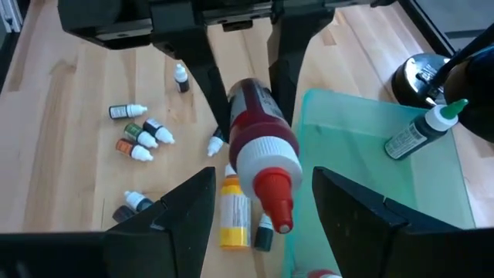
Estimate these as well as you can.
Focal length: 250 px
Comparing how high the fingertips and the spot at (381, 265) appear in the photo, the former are higher.
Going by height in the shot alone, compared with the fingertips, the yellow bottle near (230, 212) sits lower.
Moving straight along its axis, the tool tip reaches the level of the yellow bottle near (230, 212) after 131 millimetres.
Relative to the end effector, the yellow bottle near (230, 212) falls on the left.
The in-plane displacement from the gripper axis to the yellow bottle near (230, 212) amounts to 28 millimetres to the left and 116 millimetres down.
